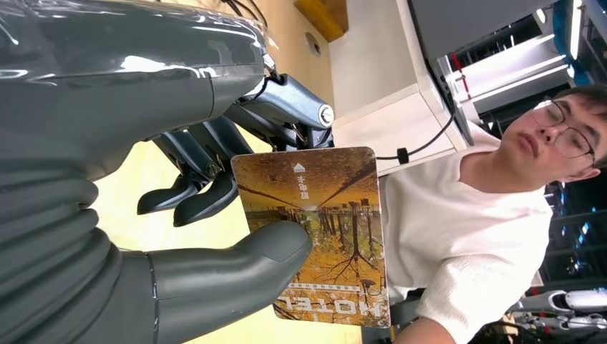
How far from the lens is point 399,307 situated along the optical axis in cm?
86.0

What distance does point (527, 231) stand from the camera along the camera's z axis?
2.017 feet

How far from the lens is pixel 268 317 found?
0.39 m

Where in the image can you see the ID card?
(323, 236)
